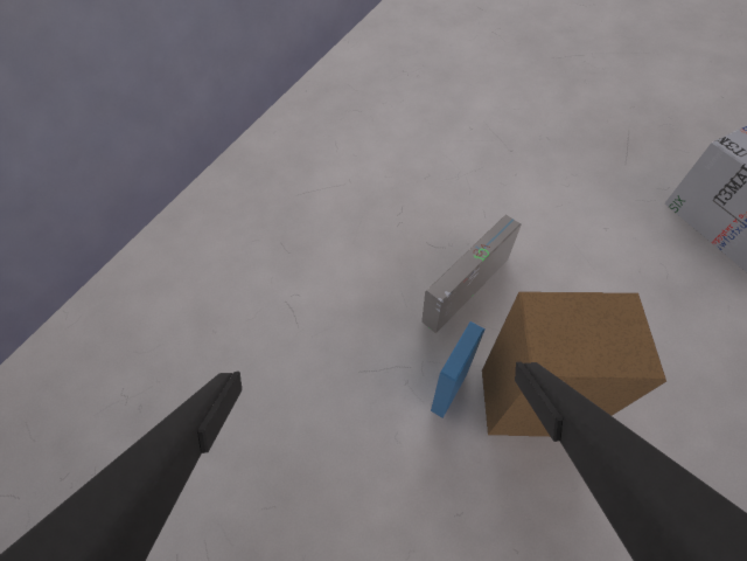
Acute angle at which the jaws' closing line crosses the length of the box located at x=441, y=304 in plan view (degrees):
44
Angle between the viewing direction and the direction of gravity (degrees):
32
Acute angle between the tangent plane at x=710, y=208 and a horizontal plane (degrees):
90
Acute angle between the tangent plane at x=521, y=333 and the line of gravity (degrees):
2
